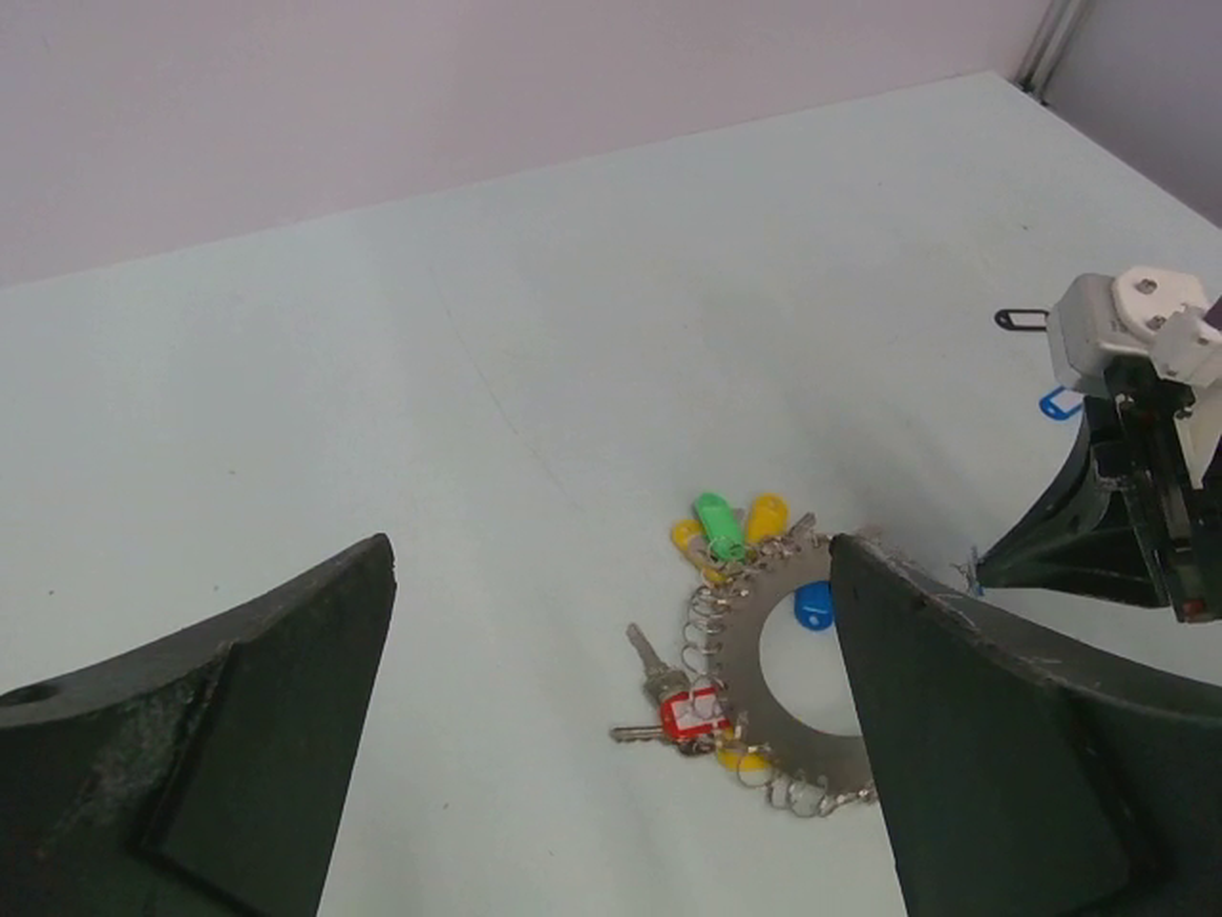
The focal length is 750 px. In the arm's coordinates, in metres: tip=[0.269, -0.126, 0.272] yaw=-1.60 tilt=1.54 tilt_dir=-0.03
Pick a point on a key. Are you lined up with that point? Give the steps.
Key: at (669, 682)
Going straight down, the gripper lands at: (595, 835)
Offset right in the image ≈ 0.039 m
Offset up in the image ≈ 0.075 m
Image right, in the arm's axes = (cos(yaw), sin(yaw)) = (cos(-1.60), sin(-1.60)) = (-0.029, -1.000)
Image up, in the arm's axes = (-sin(yaw), cos(yaw)) = (1.000, -0.029)
Move = offset right · image right + offset up · image up = 0.039 · (-0.029, -1.000) + 0.075 · (1.000, -0.029) = (0.074, -0.041) m
Target = tip + move = (0.269, -0.126) + (0.074, -0.041) = (0.343, -0.167) m
Distance to move = √(0.074² + (-0.041)²) = 0.085 m
Lined up (within 0.02 m)? 0.085 ≥ 0.02, so no
